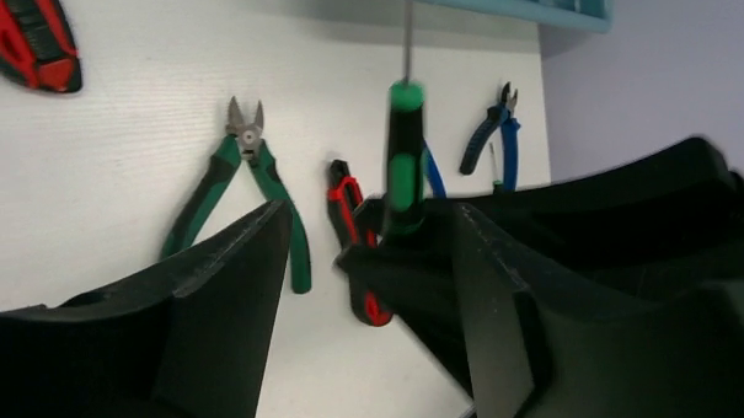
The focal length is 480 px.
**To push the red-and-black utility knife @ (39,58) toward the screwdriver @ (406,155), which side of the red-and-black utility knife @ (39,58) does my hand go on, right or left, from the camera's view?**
left

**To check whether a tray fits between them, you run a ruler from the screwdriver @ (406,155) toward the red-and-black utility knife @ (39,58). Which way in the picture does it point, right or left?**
left

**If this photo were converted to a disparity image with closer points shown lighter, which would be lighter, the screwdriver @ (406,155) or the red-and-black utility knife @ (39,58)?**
the screwdriver

